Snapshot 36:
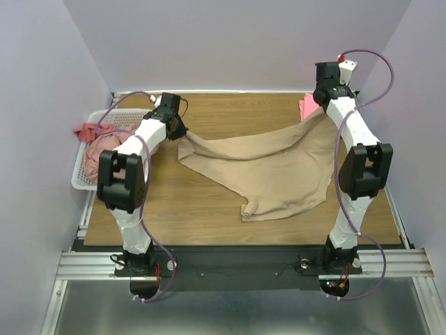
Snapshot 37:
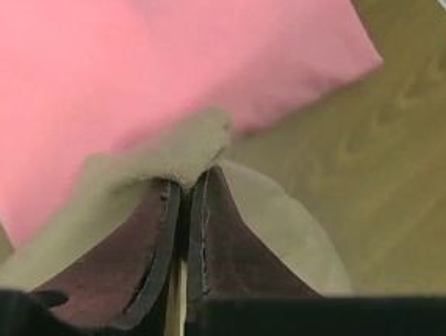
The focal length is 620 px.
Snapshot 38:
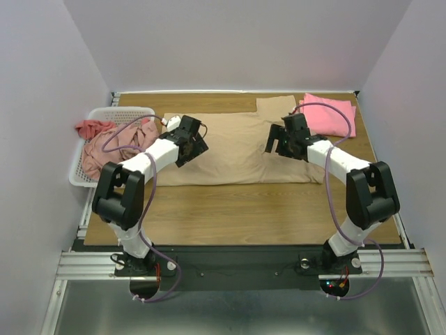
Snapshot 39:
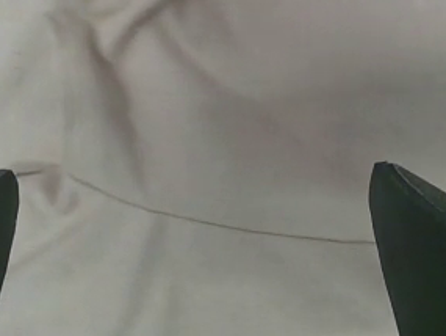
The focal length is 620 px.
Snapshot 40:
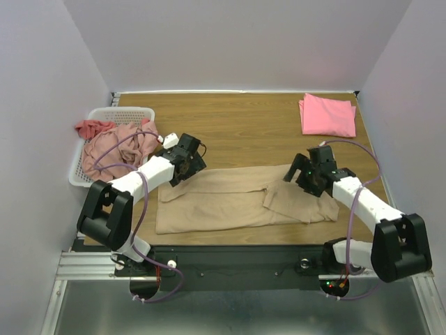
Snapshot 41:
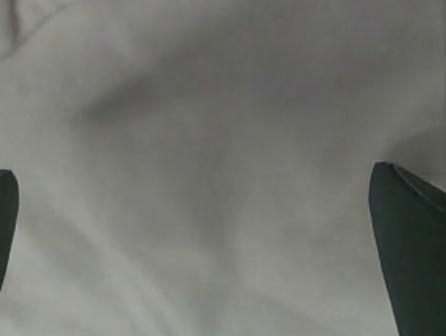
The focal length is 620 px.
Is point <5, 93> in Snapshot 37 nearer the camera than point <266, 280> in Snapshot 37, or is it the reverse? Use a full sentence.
Of point <5, 93> in Snapshot 37 and point <266, 280> in Snapshot 37, the one in front from the camera's view is point <266, 280> in Snapshot 37.
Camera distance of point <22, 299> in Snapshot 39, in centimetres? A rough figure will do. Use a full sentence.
Looking through the camera, point <22, 299> in Snapshot 39 is about 26 centimetres away.
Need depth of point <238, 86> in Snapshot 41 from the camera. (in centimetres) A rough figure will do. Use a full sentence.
Seen from the camera, point <238, 86> in Snapshot 41 lies at a depth of 16 centimetres.
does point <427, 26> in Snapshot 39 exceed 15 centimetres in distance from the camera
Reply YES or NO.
YES.
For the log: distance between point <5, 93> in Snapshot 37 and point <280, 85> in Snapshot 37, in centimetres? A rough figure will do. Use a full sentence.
As the crow flies, point <5, 93> in Snapshot 37 to point <280, 85> in Snapshot 37 is 14 centimetres.
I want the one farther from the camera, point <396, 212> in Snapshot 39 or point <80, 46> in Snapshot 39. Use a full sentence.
Of the two, point <396, 212> in Snapshot 39 and point <80, 46> in Snapshot 39, the farther is point <80, 46> in Snapshot 39.
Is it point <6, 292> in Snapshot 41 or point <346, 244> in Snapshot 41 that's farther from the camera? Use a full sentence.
Of the pair point <6, 292> in Snapshot 41 and point <346, 244> in Snapshot 41, the one farther out is point <6, 292> in Snapshot 41.
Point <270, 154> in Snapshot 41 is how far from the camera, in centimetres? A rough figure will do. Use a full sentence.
The depth at point <270, 154> in Snapshot 41 is 17 centimetres.
